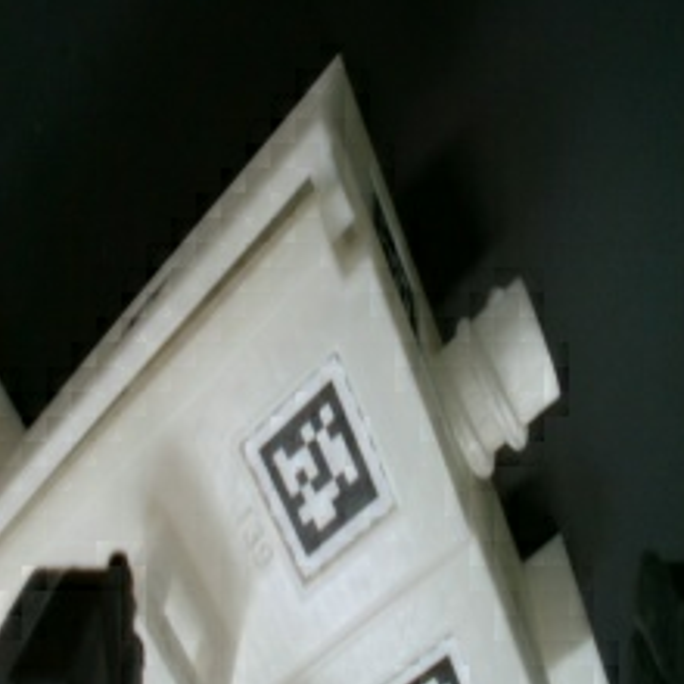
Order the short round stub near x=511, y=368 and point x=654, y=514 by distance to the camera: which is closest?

short round stub near x=511, y=368

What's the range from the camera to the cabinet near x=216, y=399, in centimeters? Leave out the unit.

10.7

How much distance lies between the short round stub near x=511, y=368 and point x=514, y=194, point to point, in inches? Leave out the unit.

1.6

